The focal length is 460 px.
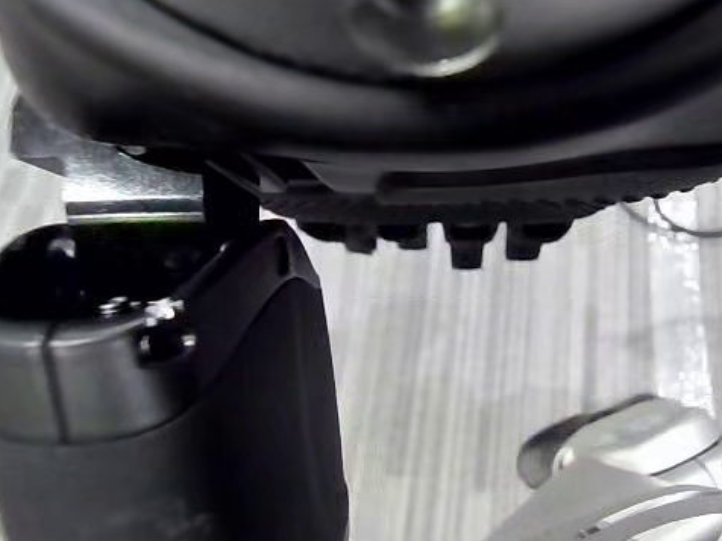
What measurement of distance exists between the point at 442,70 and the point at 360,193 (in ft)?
0.067

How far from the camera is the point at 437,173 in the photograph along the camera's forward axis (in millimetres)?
58

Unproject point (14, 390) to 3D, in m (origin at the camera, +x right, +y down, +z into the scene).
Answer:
(-0.031, 0.011, 0.043)

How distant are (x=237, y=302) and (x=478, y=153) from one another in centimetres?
3.3

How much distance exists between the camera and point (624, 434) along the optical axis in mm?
329

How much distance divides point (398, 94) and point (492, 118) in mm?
11

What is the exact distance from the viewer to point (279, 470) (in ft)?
0.199

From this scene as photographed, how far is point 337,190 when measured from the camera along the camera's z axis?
62 mm

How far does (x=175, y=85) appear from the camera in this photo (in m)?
0.047

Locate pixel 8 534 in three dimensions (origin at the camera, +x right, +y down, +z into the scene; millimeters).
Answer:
(-36, 27, 49)

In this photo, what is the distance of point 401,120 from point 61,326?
38 millimetres

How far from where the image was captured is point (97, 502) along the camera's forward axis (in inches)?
1.80

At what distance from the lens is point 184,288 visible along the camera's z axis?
4.9 cm

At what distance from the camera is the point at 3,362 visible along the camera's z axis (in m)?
0.043

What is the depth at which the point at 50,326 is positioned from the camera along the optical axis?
0.043m

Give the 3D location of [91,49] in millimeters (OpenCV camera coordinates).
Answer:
(-26, -21, 46)
